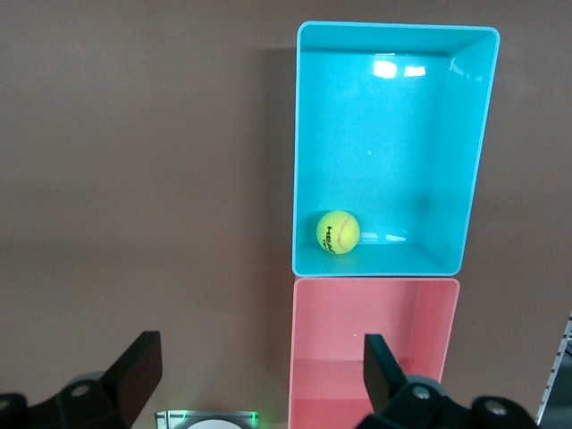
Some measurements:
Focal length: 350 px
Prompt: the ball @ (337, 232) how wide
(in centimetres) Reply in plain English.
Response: Edge to edge, the ball @ (337, 232) spans 6.8 cm.

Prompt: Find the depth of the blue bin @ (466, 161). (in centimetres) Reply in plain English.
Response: The blue bin @ (466, 161) has a depth from the camera of 46.6 cm.

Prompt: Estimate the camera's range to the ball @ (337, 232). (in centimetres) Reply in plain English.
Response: The ball @ (337, 232) appears at a camera distance of 52.8 cm.

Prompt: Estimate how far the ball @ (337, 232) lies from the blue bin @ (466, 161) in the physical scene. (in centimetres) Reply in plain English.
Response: The blue bin @ (466, 161) and the ball @ (337, 232) sit about 20.4 cm from each other.

